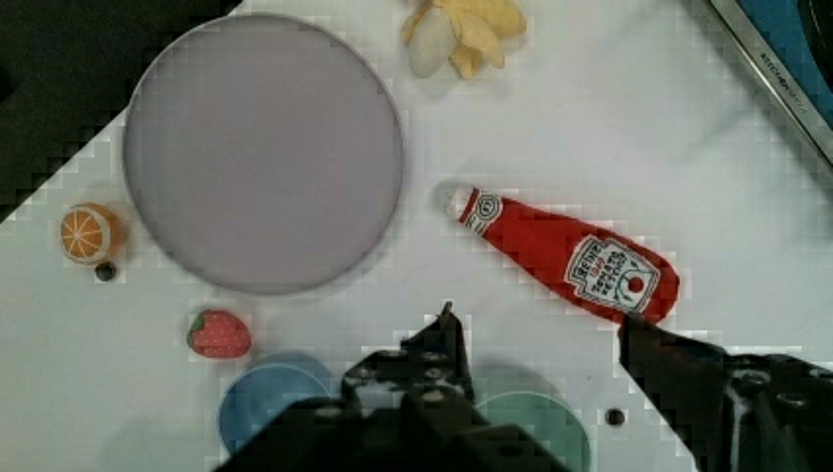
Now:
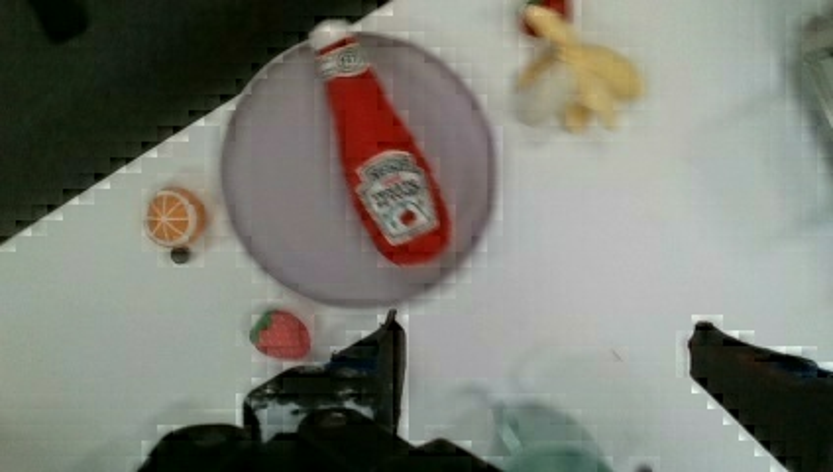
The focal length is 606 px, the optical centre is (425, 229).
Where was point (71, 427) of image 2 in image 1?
out of view
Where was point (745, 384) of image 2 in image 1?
on the gripper
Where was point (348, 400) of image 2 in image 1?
on the gripper
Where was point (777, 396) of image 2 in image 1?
on the gripper
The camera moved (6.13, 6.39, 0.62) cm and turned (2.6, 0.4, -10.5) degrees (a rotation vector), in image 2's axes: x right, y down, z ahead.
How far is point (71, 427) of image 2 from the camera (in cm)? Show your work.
Same point in image 1: out of view, so can't triangulate
Estimated depth ~ 55.2 cm
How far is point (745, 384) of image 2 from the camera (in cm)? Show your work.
Same point in image 1: it moves with the camera, so can't triangulate
Estimated depth ~ 14.2 cm
